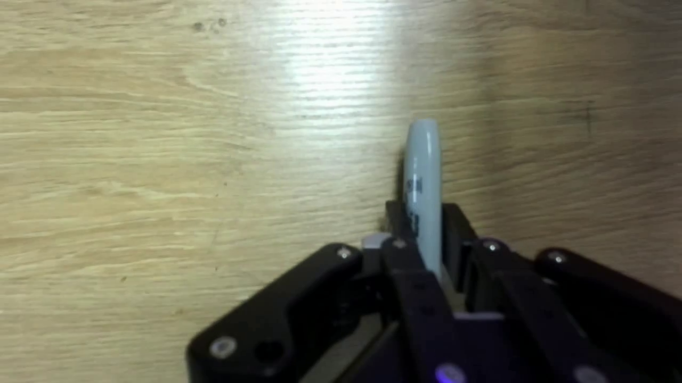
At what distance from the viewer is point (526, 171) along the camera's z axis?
19.5 centimetres

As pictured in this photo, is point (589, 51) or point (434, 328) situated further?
point (589, 51)

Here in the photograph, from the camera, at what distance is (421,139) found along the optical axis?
6.48 inches

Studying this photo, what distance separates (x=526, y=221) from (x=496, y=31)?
97mm

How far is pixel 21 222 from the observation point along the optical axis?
186 millimetres

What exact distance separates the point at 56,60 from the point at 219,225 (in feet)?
0.37

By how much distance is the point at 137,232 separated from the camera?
0.19 meters

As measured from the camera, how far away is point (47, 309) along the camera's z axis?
185 millimetres

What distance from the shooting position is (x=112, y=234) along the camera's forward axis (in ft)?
0.61

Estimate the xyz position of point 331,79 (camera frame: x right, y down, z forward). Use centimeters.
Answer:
(-0.7, -5.5, 19.2)

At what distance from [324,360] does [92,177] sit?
141 millimetres

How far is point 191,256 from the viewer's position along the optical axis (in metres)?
0.19

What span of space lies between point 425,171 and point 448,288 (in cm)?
6.0

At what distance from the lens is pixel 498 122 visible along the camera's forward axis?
19.6 centimetres

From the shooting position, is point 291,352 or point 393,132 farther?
point 393,132

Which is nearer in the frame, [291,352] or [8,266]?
[291,352]

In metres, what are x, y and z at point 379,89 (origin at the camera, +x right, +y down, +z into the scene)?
(0.017, -0.051, 0.193)
